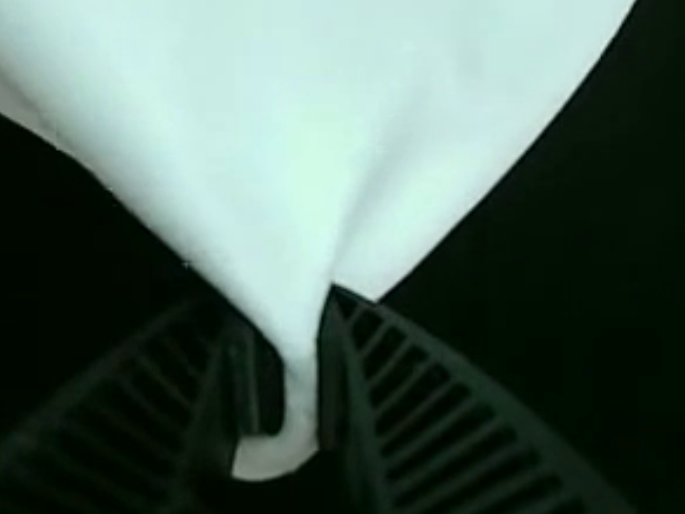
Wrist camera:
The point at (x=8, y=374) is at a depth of 9.1 inches.
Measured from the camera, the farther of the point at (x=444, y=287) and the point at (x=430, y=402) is the point at (x=444, y=287).
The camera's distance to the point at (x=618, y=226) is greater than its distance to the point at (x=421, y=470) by 4.7 inches.
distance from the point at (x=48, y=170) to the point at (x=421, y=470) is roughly 5.3 inches
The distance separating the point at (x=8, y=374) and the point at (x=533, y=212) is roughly 4.6 inches.
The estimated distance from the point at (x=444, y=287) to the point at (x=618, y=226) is 1.5 inches.
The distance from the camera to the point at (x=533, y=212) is 8.6 inches.
